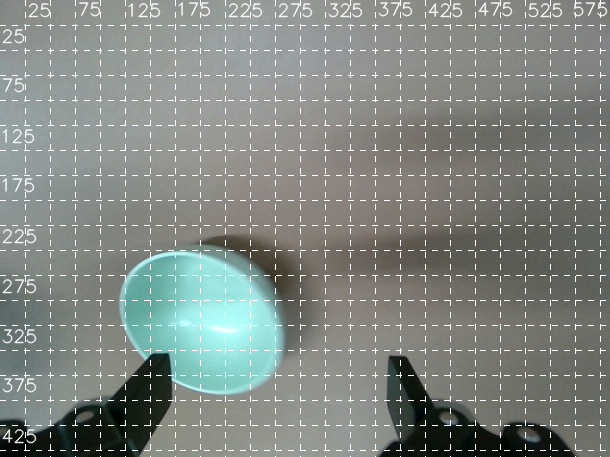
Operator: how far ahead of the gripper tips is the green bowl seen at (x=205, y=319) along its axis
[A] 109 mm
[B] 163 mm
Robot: [B] 163 mm
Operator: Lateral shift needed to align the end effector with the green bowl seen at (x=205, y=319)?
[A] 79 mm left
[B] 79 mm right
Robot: [A] 79 mm left
